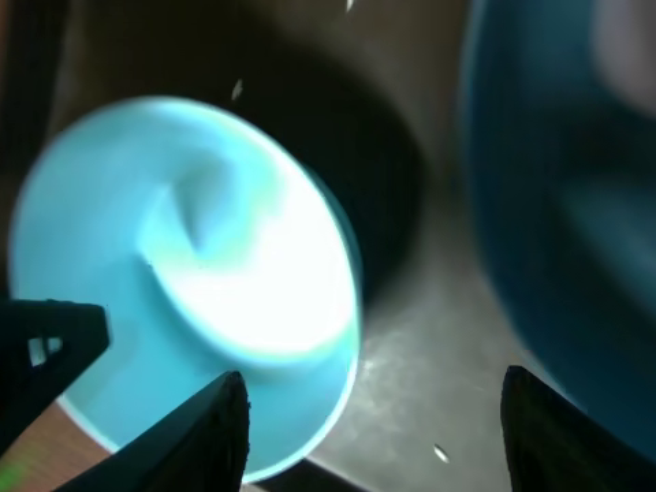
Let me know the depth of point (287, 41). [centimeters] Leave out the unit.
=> 15.4
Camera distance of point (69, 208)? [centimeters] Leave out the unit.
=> 16.1
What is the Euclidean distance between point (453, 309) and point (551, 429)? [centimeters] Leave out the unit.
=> 8.7
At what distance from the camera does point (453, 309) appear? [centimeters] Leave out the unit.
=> 15.3
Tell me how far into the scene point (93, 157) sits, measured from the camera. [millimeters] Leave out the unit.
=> 150
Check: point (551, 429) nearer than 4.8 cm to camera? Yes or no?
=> no
